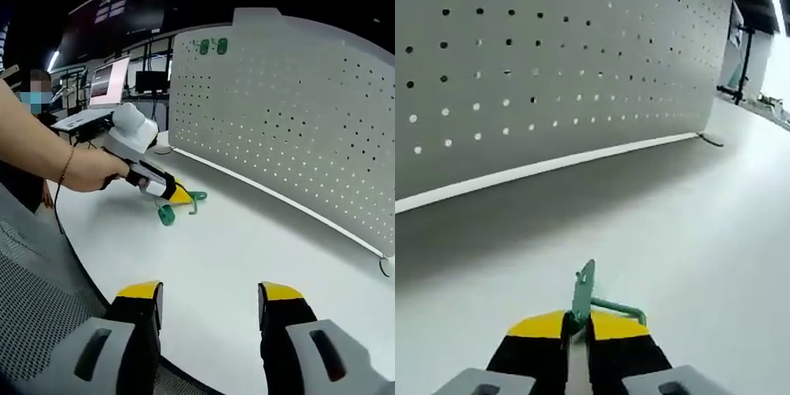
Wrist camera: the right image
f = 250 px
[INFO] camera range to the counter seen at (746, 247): 19.6cm
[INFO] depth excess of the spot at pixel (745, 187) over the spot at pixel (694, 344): 19.1cm
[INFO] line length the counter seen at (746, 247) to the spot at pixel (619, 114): 20.5cm
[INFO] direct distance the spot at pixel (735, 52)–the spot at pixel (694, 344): 240.0cm
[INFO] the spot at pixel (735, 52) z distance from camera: 164.5cm
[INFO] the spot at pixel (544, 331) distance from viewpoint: 8.2cm
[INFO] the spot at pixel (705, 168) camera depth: 33.2cm
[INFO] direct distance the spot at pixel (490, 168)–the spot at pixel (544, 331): 16.4cm
